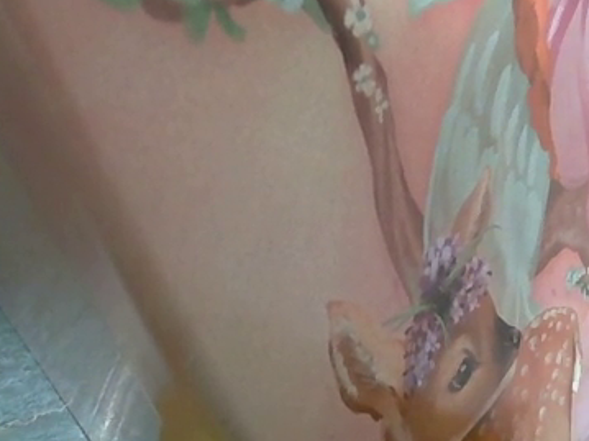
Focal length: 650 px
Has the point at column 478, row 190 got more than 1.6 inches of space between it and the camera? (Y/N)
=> Y.
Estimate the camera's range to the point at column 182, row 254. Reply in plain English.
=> The distance from the camera to the point at column 182, row 254 is 63 millimeters.
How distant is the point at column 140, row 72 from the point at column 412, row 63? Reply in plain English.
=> The straight-line distance between the point at column 412, row 63 and the point at column 140, row 72 is 31 millimeters.
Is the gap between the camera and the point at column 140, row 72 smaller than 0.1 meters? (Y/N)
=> Y.
